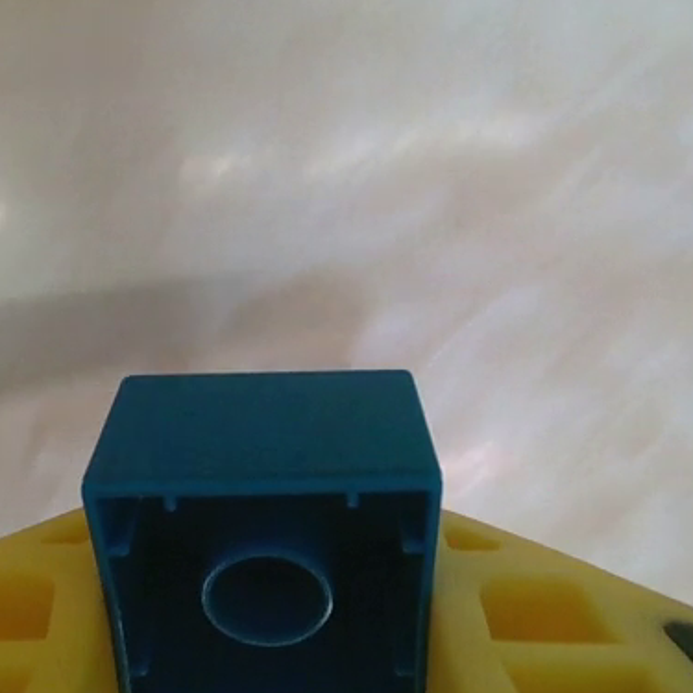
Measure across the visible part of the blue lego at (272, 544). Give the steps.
Actual span ≈ 3.1 cm
Endpoints: (93, 544), (435, 544)
Apparent span = 435 - 93 = 342 px
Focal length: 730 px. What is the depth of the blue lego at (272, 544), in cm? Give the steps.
Distance = focal length × actual span / apparent span = 730 × 3.1 / 342 = 6.6 cm
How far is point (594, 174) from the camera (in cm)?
13.3
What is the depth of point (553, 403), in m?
0.14
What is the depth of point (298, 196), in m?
0.12
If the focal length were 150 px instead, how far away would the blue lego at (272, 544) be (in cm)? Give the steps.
Distance = focal length × actual span / apparent span = 150 × 3.1 / 342 = 1.4 cm
